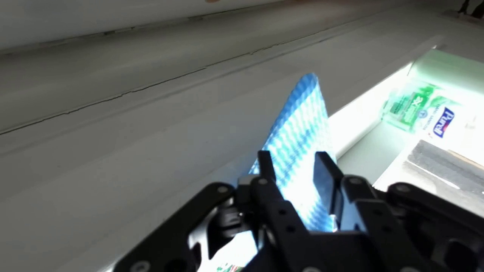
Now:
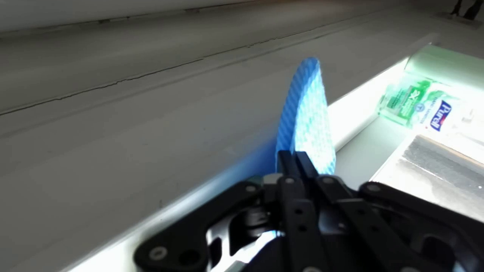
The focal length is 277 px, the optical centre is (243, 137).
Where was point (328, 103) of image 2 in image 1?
[328, 116]
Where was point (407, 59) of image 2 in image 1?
[410, 64]
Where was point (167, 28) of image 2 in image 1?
[171, 37]
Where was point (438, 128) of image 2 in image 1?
[440, 135]
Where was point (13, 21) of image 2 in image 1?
[22, 37]
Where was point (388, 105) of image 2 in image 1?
[391, 110]
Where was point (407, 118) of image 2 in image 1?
[410, 124]
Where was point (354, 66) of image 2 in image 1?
[357, 72]
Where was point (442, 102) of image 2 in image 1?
[445, 109]
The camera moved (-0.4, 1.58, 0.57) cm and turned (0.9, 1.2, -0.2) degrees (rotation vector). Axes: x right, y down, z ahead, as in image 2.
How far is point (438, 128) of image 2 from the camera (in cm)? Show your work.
Match in image 1: (440, 135)
Lens distortion: small
Corrected for the turn = (440, 135) rotated by (-0.9, -1.2, 0.2) degrees = (431, 140)
Disparity in y = 140 − 128 = 12 px
Pixels from centre = 140 − 137 = 3 px
Depth = (focal length × move down − pixels from centre × move ahead) ÷ disparity = (277 × 1.58 − 3 × 0.57) ÷ 12 = (437.66 − 1.71) ÷ 12 = 435.95 ÷ 12 = 36.3 cm
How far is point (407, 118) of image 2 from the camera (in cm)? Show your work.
Match in image 1: (410, 124)
Lens distortion: small
Corrected for the turn = (410, 124) rotated by (-0.9, -1.2, 0.2) degrees = (402, 129)
Disparity in y = 129 − 118 = 11 px
Pixels from centre = 129 − 137 = -8 px
Depth = (focal length × move down − pixels from centre × move ahead) ÷ disparity = (277 × 1.58 − (-8) × 0.57) ÷ 11 = (437.66 − (-4.56)) ÷ 11 = 442.22 ÷ 11 = 40.2 cm
